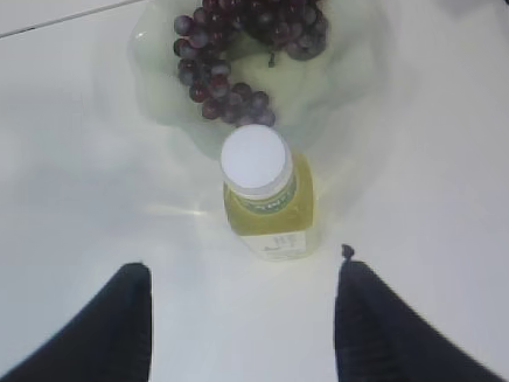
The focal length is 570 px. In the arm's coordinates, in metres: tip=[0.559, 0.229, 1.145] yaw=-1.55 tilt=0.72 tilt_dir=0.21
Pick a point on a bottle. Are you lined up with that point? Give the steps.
Bottle: pixel (269, 188)
Going straight down, the gripper lands at: (309, 344)
Error right in the picture ~ -0.012 m
Error up in the picture ~ 0.079 m
Picture right, in the arm's axes = (cos(yaw), sin(yaw)) = (cos(-1.55), sin(-1.55)) = (0.021, -1.000)
Picture up, in the arm's axes = (-sin(yaw), cos(yaw)) = (1.000, 0.021)
Move = error right * picture right + error up * picture up = -0.012 * (0.021, -1.000) + 0.079 * (1.000, 0.021) = (0.079, 0.014) m
Target = tip + move = (0.559, 0.229) + (0.079, 0.014) = (0.638, 0.243) m
Distance to move = sqrt(0.079**2 + 0.014**2) = 0.080 m
Lined up (within 0.02 m)? 0.080 >= 0.02, so no
